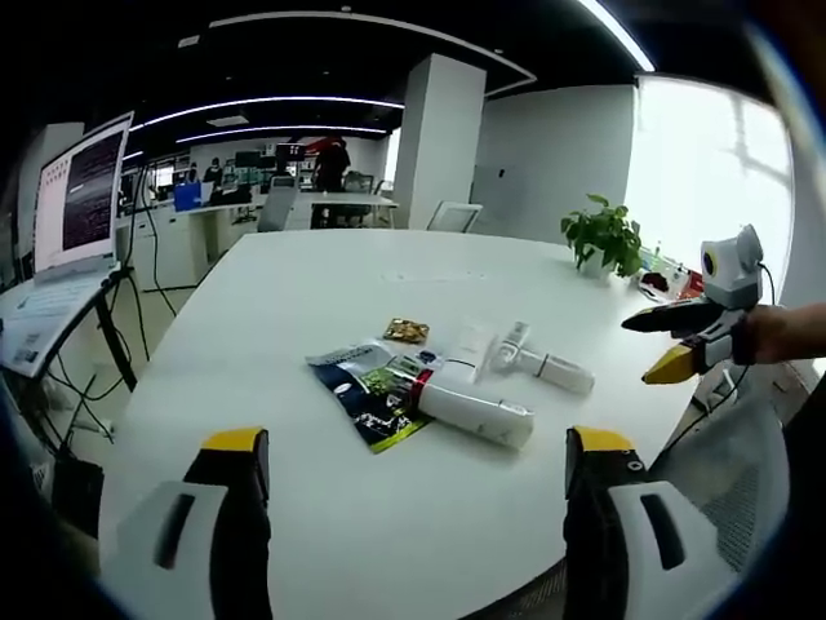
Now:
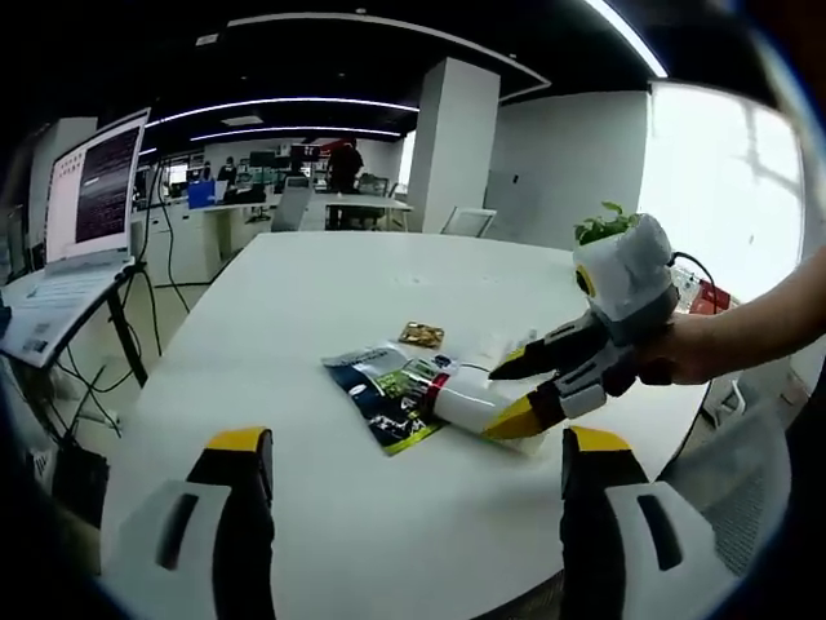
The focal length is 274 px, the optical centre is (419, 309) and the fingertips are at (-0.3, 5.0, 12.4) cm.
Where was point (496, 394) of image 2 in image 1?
[481, 389]
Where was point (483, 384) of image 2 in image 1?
[468, 379]
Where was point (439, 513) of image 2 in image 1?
[430, 511]
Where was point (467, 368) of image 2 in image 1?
[453, 364]
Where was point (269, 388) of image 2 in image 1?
[256, 388]
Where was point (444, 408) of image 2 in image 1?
[429, 404]
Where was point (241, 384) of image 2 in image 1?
[229, 385]
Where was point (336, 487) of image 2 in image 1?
[324, 486]
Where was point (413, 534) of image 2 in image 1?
[403, 531]
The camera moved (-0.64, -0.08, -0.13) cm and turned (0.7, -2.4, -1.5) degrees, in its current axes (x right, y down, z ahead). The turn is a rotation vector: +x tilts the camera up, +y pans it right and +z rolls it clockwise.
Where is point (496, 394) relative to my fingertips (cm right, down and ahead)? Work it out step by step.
Match in image 1: (481, 389)
Lens distortion: small
Without the rotation = (481, 389) rotated by (-0.7, 2.4, 1.5) degrees = (491, 395)
Shift in x = 491 - 496 = -5 px, too small to triangulate
Depth by eye ≈ 26.7 cm
Right of the camera ≈ 8.0 cm
Down from the camera ≈ 8.8 cm
Offset = (right, down, depth) - fingertips = (8.0, 8.8, 26.7) - (-0.3, 5.0, 12.4) = (8.3, 3.8, 14.3) cm
Would closing now pinch that exact spot? no
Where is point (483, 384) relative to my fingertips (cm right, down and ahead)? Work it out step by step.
Match in image 1: (468, 379)
Lens distortion: small
Without the rotation = (468, 379) rotated by (-0.7, 2.4, 1.5) degrees = (478, 385)
Shift in x = 478 - 483 = -5 px, too small to triangulate
Depth by eye ≈ 29.8 cm
Right of the camera ≈ 7.3 cm
Down from the camera ≈ 8.5 cm
Offset = (right, down, depth) - fingertips = (7.3, 8.5, 29.8) - (-0.3, 5.0, 12.4) = (7.6, 3.5, 17.4) cm
Would closing now pinch that exact spot? no
